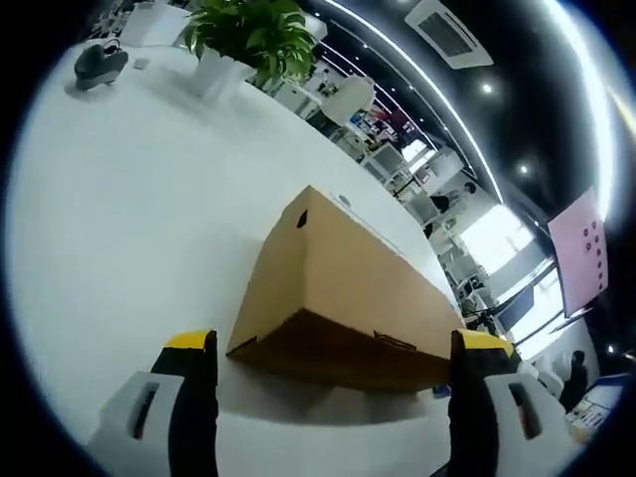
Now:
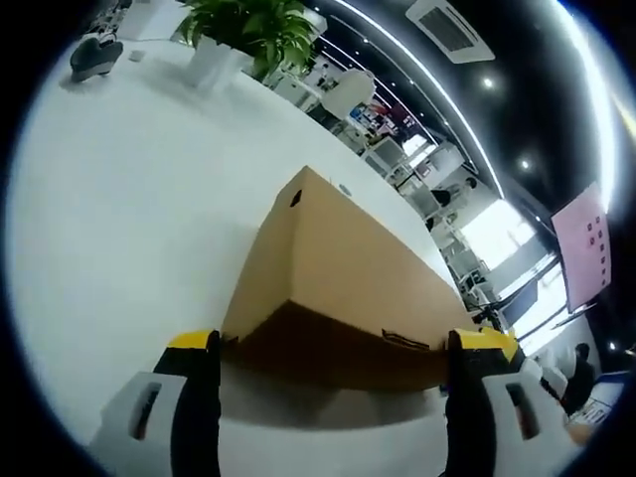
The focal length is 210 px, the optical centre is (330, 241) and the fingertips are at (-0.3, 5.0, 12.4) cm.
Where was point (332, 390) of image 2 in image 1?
[328, 388]
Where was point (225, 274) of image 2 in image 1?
[231, 282]
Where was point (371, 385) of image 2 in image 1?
[370, 384]
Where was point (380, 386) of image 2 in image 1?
[378, 385]
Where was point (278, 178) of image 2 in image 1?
[279, 190]
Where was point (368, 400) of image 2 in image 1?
[361, 400]
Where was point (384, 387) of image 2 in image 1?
[381, 387]
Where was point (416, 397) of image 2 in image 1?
[409, 399]
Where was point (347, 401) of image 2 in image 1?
[342, 400]
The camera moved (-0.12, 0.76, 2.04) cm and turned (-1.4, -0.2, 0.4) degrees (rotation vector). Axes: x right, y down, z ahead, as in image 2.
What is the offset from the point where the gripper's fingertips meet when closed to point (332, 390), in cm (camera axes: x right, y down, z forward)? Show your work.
In image 1: (328, 388)
Lens distortion: too large to triangulate
Depth by eye ≈ 15.7 cm
Right of the camera ≈ 0.2 cm
Down from the camera ≈ 13.5 cm
From the fingertips = (right, down, depth) - fingertips = (0.2, 13.5, 15.7) - (-0.3, 5.0, 12.4) = (0.5, 8.5, 3.3) cm
Would the fingertips close on that exact spot? no
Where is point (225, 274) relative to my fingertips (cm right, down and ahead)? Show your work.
In image 1: (231, 282)
Lens distortion: small
Without the rotation = (231, 282) rotated by (1.4, 0.2, -0.4) degrees = (233, 277)
Disparity in x = 233 - 225 = 8 px, too small to triangulate
Depth by eye ≈ 16.3 cm
Right of the camera ≈ -9.0 cm
Down from the camera ≈ 2.8 cm
From the fingertips = (right, down, depth) - fingertips = (-9.0, 2.8, 16.3) - (-0.3, 5.0, 12.4) = (-8.7, -2.2, 3.9) cm
Would the fingertips close on that exact spot? no
